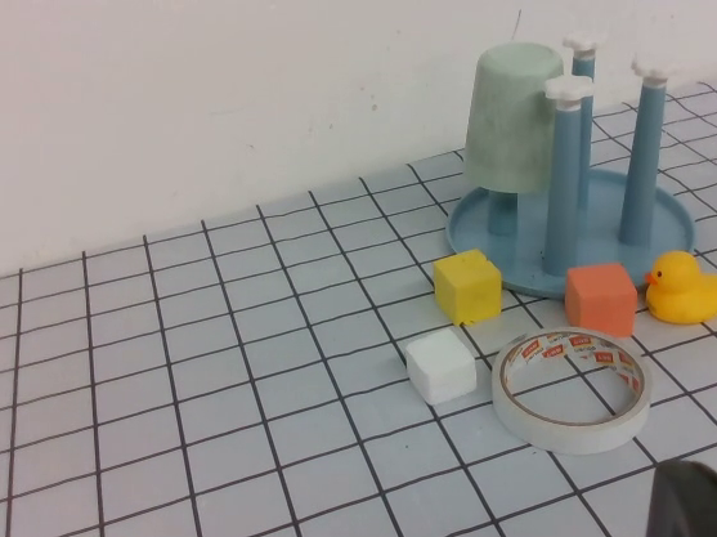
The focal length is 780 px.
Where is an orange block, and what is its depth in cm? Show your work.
Position in the image: (600, 292)
Edges: (565, 300), (636, 300)
Size in the image = 636 − 565 = 71 px
Actual size ≈ 4.2 cm
Depth = focal length × actual size / size in the image = 780 × 4.2 / 71 = 46.1 cm
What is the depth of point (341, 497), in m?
0.388
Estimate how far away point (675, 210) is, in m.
0.578
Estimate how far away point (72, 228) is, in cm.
57.9
